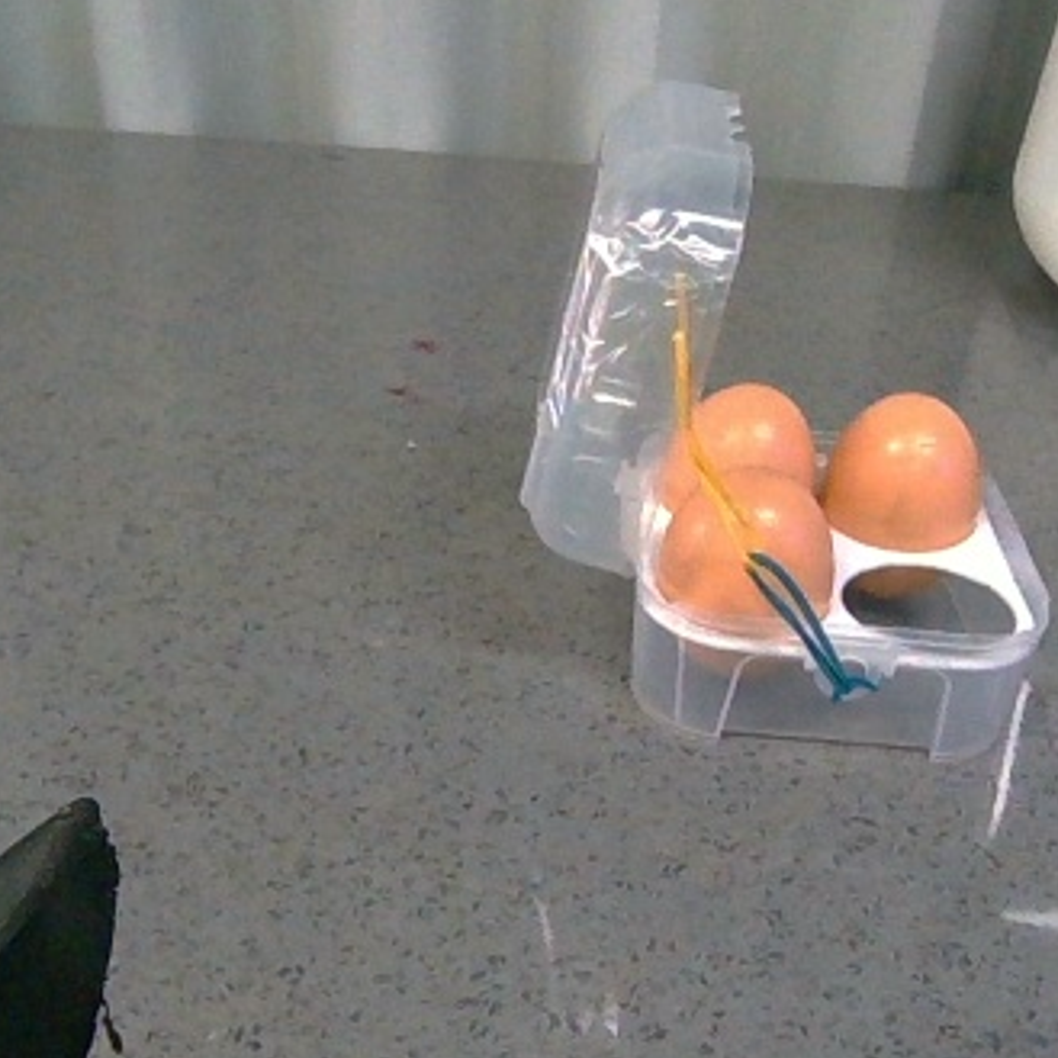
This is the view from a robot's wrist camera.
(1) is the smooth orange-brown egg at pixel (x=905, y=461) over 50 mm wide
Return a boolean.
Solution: False
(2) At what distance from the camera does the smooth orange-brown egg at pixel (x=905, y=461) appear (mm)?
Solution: 331
